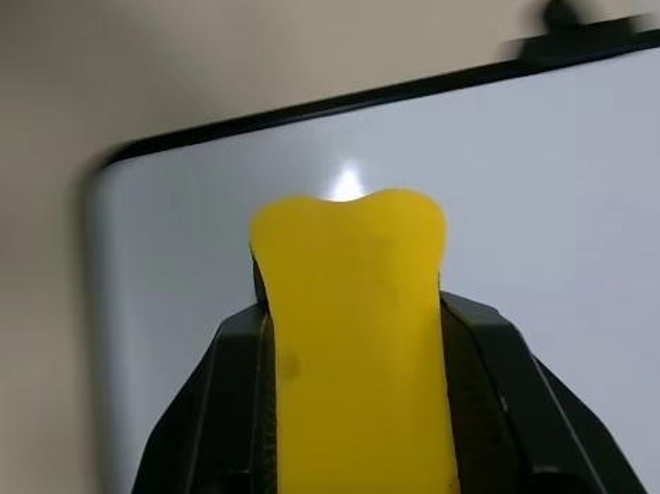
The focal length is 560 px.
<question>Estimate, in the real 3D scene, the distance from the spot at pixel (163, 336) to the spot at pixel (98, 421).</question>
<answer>2.1 centimeters</answer>
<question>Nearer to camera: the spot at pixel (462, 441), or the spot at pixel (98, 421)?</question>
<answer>the spot at pixel (462, 441)</answer>
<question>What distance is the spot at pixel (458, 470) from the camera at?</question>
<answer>7.7 centimeters</answer>
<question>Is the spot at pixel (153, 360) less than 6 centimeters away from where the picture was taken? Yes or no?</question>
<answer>no</answer>
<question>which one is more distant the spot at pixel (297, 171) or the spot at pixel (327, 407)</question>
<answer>the spot at pixel (297, 171)</answer>
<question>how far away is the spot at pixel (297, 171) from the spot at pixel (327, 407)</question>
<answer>6.3 centimeters</answer>
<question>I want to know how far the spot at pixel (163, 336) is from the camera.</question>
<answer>11.2 centimeters</answer>
